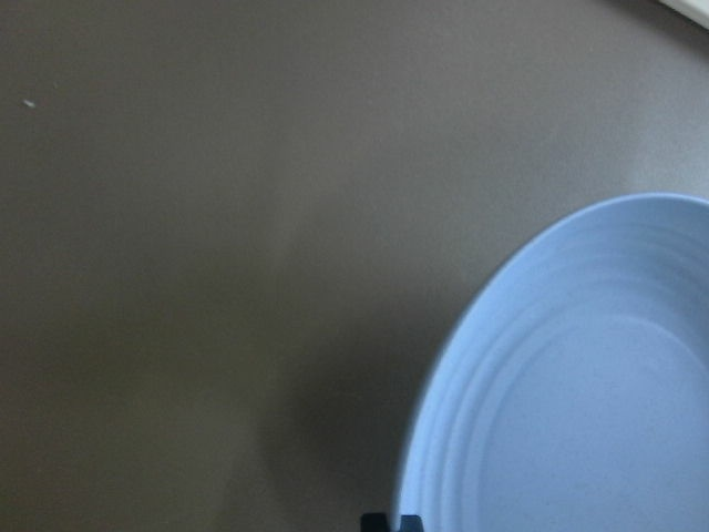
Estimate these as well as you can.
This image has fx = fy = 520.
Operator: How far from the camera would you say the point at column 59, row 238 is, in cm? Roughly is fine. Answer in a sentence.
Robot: The range from the camera to the point at column 59, row 238 is 18 cm.
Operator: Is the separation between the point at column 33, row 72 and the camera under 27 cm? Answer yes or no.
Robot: yes
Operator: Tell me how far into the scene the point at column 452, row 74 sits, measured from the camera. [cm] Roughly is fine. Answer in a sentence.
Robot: The depth of the point at column 452, row 74 is 24 cm.
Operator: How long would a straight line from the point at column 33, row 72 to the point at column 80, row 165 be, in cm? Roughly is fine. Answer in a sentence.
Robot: The real-world distance between the point at column 33, row 72 and the point at column 80, row 165 is approximately 4 cm.
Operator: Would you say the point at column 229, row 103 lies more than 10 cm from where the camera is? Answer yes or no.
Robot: yes
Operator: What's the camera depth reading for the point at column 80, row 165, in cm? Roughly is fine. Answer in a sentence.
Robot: The distance between the lens and the point at column 80, row 165 is 19 cm.
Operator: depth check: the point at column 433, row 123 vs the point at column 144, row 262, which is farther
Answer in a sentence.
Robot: In this photo, of the point at column 433, row 123 and the point at column 144, row 262, the more distant one is the point at column 433, row 123.
